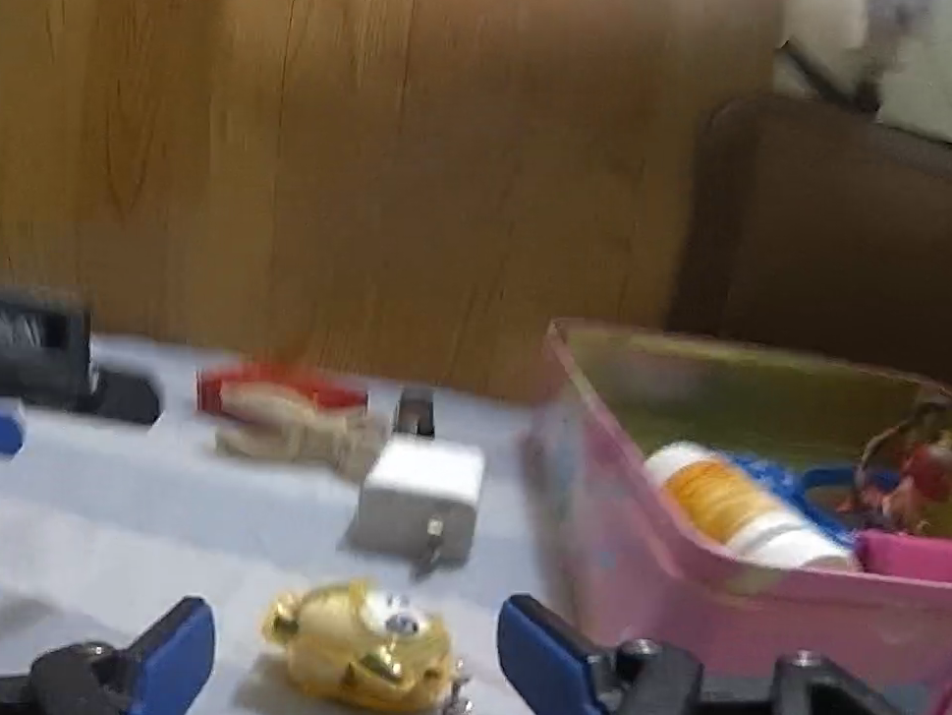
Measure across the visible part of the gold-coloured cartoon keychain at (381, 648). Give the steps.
Real span ≈ 3.4 cm
Edge pixels: (358, 707), (403, 595)
Span in pixels = √((403 − 358)² + (707 − 595)²) = 121 px
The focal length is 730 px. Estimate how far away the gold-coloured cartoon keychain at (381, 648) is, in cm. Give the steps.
Depth = focal length × real span ÷ span in pixels = 730 × 3.4 ÷ 121 = 20.5 cm
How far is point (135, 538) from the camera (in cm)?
27.8
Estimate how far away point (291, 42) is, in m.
0.473
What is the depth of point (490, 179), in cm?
49.3
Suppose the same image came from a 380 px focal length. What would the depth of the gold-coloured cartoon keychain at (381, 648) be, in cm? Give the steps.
Depth = focal length × real span ÷ span in pixels = 380 × 3.4 ÷ 121 = 10.7 cm
